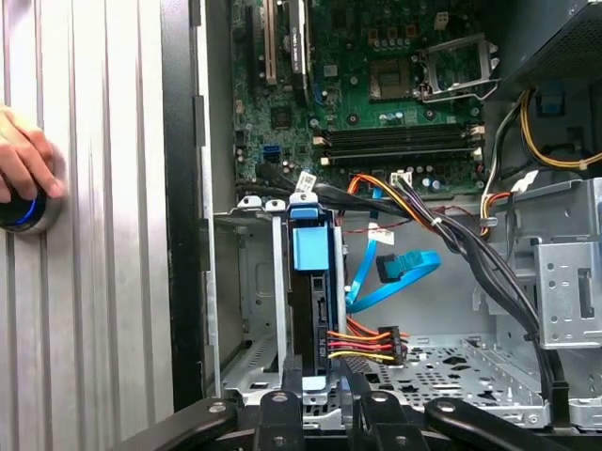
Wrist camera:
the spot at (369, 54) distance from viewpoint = 372 mm
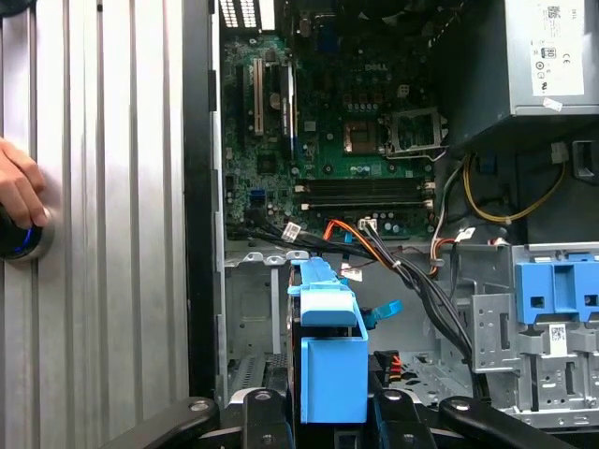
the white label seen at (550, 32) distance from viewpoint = 300 mm
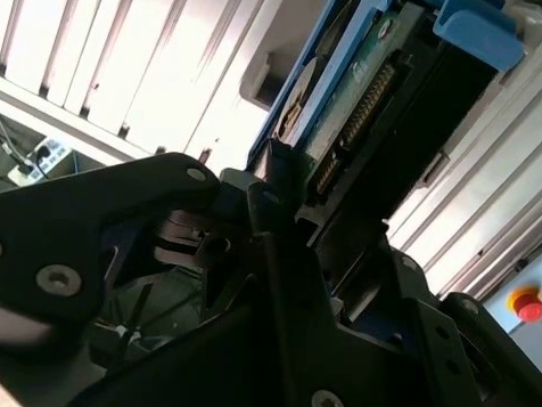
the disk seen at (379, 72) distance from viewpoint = 110 mm
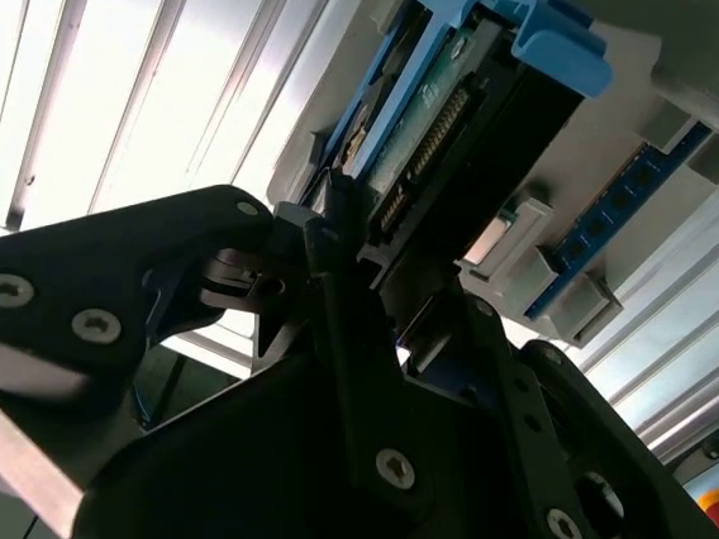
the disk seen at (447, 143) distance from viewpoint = 99 mm
